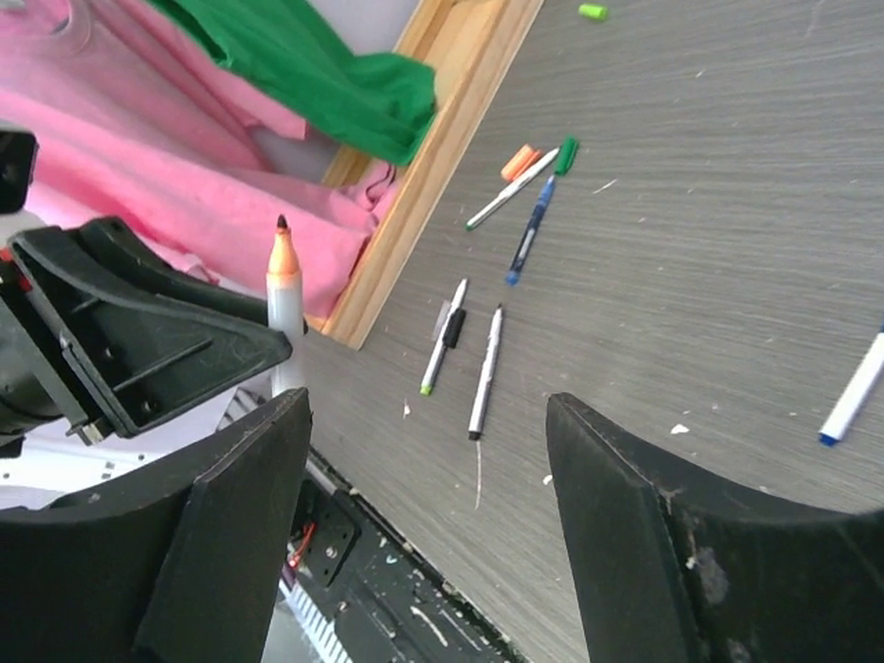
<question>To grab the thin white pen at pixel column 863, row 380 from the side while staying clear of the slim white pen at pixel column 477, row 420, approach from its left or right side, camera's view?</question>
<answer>Right</answer>
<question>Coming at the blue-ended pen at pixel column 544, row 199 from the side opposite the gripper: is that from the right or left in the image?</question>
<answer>Right</answer>
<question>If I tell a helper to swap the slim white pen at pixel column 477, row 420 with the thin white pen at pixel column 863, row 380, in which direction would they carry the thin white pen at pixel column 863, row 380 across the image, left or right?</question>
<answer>Left</answer>
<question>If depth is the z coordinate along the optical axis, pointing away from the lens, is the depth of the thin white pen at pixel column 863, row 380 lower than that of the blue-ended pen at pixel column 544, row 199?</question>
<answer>Yes</answer>
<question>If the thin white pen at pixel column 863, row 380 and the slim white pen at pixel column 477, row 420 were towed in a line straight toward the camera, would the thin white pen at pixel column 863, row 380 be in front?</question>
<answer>Yes</answer>
